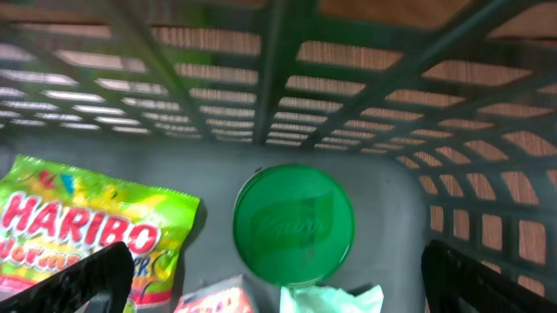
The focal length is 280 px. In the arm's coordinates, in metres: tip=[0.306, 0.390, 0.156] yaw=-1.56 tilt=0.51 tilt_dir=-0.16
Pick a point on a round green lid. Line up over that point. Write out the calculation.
Round green lid: pixel (292, 223)
Where the gripper would land: (267, 226)
Error right in the image ≈ 0.013 m
Error up in the image ≈ 0.002 m
Image right, in the arm's axes = (cos(yaw), sin(yaw)) = (cos(-1.56), sin(-1.56)) = (0.011, -1.000)
Image up, in the arm's axes = (-sin(yaw), cos(yaw)) = (1.000, 0.011)
Move = error right × image right + error up × image up = 0.013 × (0.011, -1.000) + 0.002 × (1.000, 0.011) = (0.002, -0.013) m
Goal = tip + move = (0.306, 0.390) + (0.002, -0.013) = (0.308, 0.377) m
Distance to move = √(0.002² + (-0.013)²) = 0.013 m
Lined up to begin with (within 0.02 m)? 0.013 < 0.02, so yes
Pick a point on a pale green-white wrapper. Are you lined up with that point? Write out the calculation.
Pale green-white wrapper: pixel (335, 299)
Where the gripper would land: (267, 226)
Error right in the image ≈ 0.056 m
Error up in the image ≈ -0.070 m
Image right, in the arm's axes = (cos(yaw), sin(yaw)) = (cos(-1.56), sin(-1.56)) = (0.011, -1.000)
Image up, in the arm's axes = (-sin(yaw), cos(yaw)) = (1.000, 0.011)
Move = error right × image right + error up × image up = 0.056 × (0.011, -1.000) + (-0.070) × (1.000, 0.011) = (-0.069, -0.057) m
Goal = tip + move = (0.306, 0.390) + (-0.069, -0.057) = (0.237, 0.333) m
Distance to move = √((-0.069)² + (-0.057)²) = 0.089 m
Lined up (within 0.02 m)? 0.089 ≥ 0.02, so no
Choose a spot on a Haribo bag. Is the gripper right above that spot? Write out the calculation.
Haribo bag: pixel (83, 230)
Where the gripper would land: (267, 226)
Error right in the image ≈ -0.125 m
Error up in the image ≈ -0.014 m
Image right, in the arm's axes = (cos(yaw), sin(yaw)) = (cos(-1.56), sin(-1.56)) = (0.011, -1.000)
Image up, in the arm's axes = (-sin(yaw), cos(yaw)) = (1.000, 0.011)
Move = error right × image right + error up × image up = -0.125 × (0.011, -1.000) + (-0.014) × (1.000, 0.011) = (-0.015, 0.125) m
Goal = tip + move = (0.306, 0.390) + (-0.015, 0.125) = (0.291, 0.515) m
Distance to move = √((-0.015)² + 0.125²) = 0.126 m
Lined up (within 0.02 m)? 0.126 ≥ 0.02, so no
